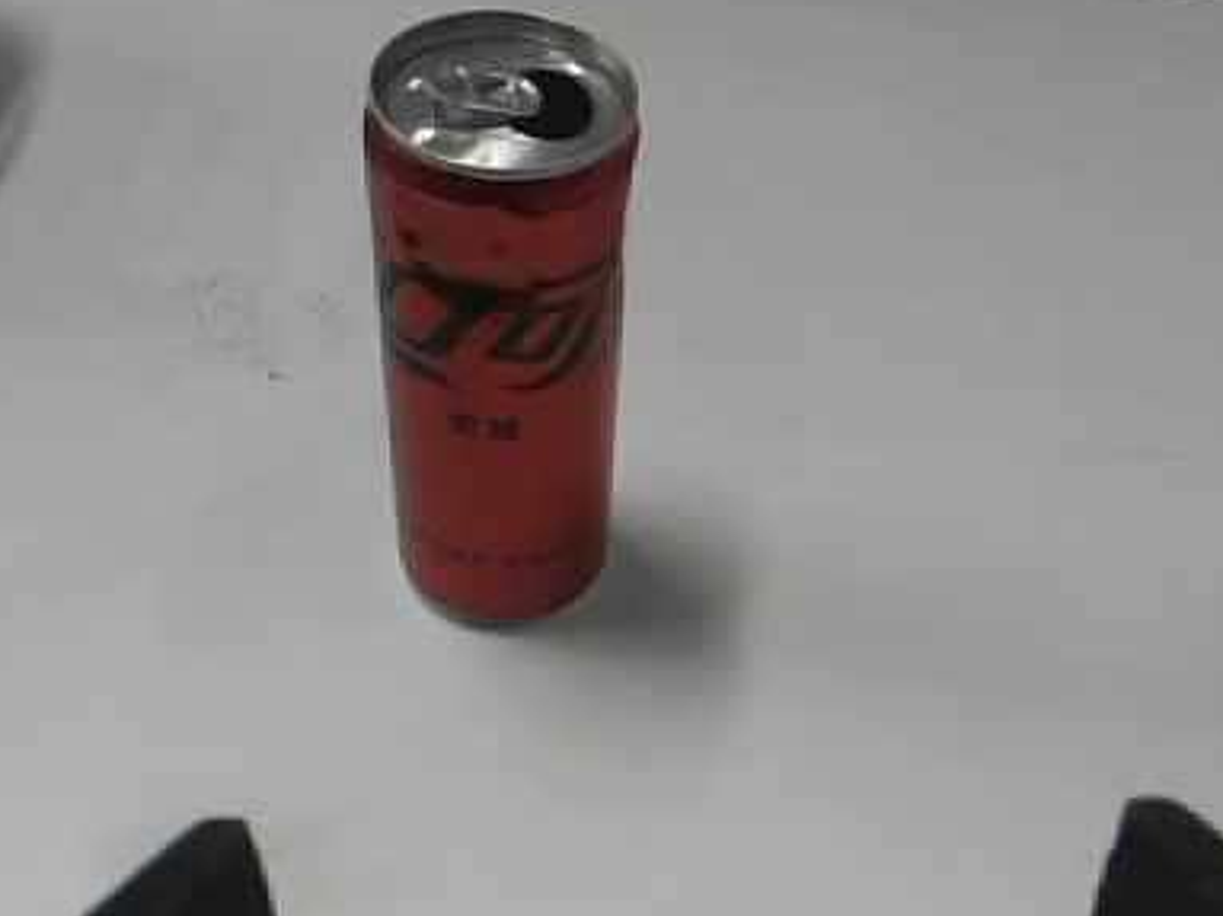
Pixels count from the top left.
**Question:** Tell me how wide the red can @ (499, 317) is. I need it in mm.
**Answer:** Around 50 mm, I'd say.

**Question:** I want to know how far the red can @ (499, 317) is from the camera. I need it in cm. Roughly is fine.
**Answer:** 32 cm, roughly.

